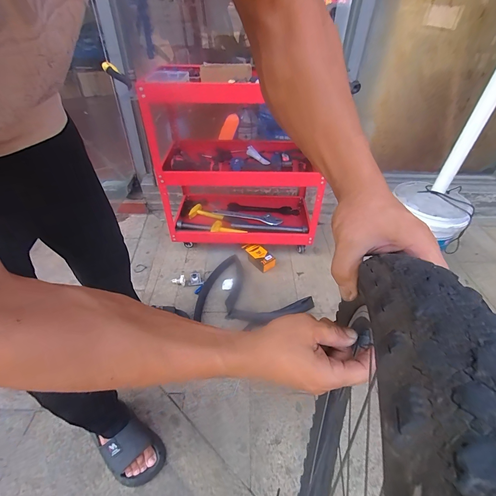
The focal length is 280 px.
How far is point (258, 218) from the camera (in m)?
1.370
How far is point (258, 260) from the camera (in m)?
1.225
